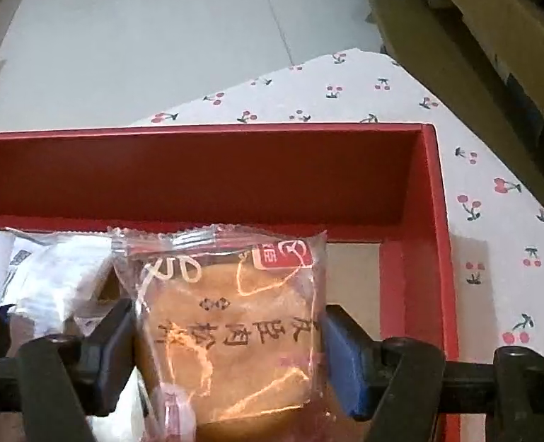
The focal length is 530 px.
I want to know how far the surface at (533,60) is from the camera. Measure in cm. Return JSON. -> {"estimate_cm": 31.6}
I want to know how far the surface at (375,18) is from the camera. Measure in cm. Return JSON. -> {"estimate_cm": 66.3}
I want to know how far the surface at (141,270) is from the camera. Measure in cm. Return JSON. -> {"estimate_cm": 13.7}
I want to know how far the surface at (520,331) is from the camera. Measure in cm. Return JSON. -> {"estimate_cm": 22.2}
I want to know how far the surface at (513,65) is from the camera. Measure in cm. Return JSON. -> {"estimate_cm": 34.6}
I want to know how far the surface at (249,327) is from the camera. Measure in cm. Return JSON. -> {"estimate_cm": 13.2}
